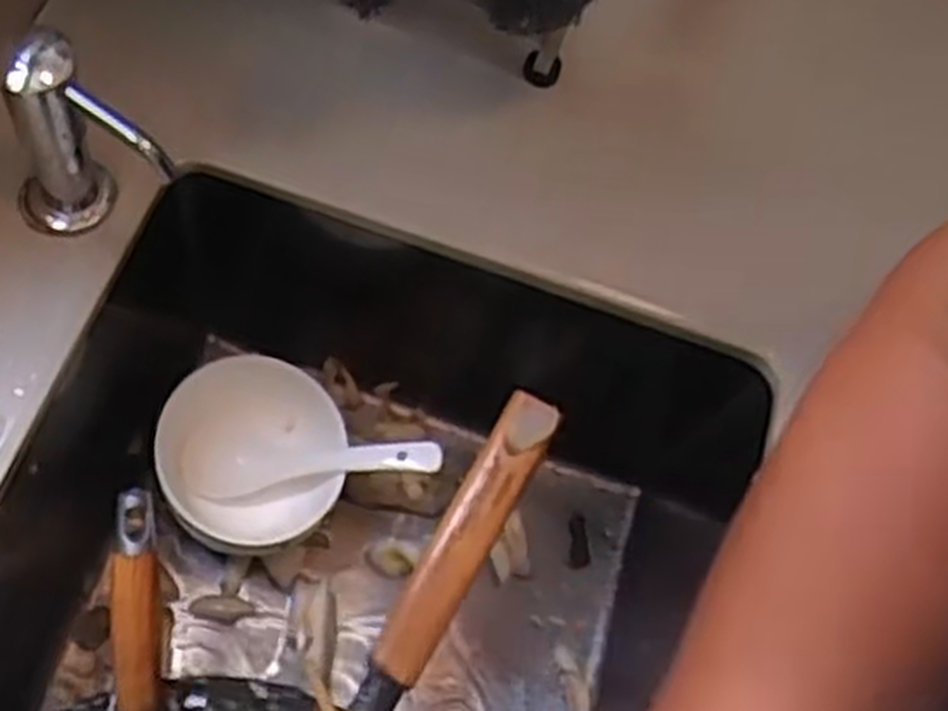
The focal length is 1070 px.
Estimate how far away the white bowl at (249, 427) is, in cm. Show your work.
Edges: (247, 353), (247, 555)
Real span ≈ 12.8 cm
Span in the image = 555 − 353 = 202 px
Depth = focal length × real span ÷ span in the image = 1070 × 12.8 ÷ 202 = 67.8 cm
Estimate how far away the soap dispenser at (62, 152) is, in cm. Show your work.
Edges: (34, 28), (169, 182)
Real span ≈ 9.9 cm
Span in the image = √((169 − 34)² + (182 − 28)²) = 205 px
Depth = focal length × real span ÷ span in the image = 1070 × 9.9 ÷ 205 = 51.7 cm
